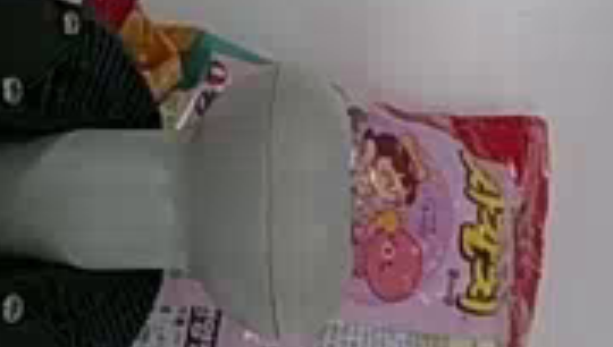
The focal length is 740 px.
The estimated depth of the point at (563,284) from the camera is 375 mm.
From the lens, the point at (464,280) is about 286 mm away.
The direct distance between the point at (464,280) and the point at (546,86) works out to 148 mm.
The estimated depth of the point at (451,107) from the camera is 358 mm.
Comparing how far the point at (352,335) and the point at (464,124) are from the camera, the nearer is the point at (352,335).
